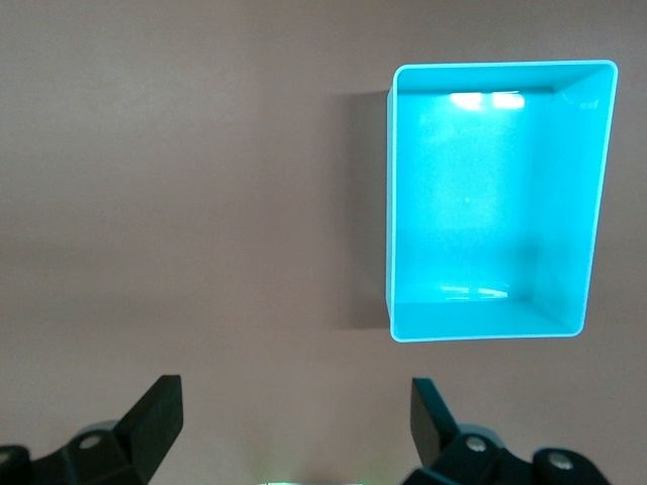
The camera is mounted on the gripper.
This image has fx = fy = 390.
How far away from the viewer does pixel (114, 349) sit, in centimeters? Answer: approx. 59.4 cm
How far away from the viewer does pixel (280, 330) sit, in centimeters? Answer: approx. 59.0 cm
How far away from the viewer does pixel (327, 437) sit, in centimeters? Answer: approx. 63.3 cm
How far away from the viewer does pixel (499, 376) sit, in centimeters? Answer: approx. 61.0 cm
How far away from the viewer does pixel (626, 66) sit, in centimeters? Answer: approx. 50.9 cm
